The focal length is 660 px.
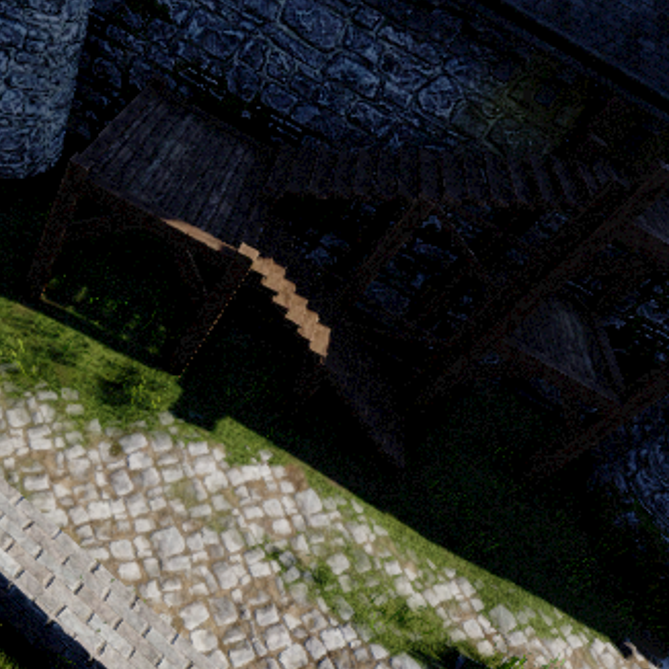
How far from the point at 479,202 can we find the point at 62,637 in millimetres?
9291

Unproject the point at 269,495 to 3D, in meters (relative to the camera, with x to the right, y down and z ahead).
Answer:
(-1.21, 2.69, 11.62)

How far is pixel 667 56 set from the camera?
492 inches

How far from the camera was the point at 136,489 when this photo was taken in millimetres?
10351

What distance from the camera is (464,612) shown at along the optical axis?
1248cm

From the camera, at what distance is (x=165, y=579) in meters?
9.70

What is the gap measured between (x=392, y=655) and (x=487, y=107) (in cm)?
1019

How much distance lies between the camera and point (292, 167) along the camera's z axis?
41.3ft

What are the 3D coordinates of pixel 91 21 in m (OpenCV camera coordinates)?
(-5.35, -6.90, 13.07)

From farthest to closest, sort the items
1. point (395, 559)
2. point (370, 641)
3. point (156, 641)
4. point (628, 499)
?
point (628, 499), point (395, 559), point (370, 641), point (156, 641)

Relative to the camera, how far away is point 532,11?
39.7 feet

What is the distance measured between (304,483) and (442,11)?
9302 millimetres

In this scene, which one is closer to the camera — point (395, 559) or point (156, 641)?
point (156, 641)

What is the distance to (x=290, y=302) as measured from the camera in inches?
447

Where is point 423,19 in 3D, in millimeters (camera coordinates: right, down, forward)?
(1672, -6169, 12603)

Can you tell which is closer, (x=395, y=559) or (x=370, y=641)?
(x=370, y=641)

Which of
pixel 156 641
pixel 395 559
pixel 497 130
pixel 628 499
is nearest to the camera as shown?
pixel 156 641

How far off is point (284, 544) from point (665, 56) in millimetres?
10903

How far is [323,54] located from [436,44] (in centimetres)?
225

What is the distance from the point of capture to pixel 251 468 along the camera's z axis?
11722 mm

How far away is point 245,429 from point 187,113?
6.29 m

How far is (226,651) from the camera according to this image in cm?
959

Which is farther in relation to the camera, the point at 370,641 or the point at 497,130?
the point at 497,130
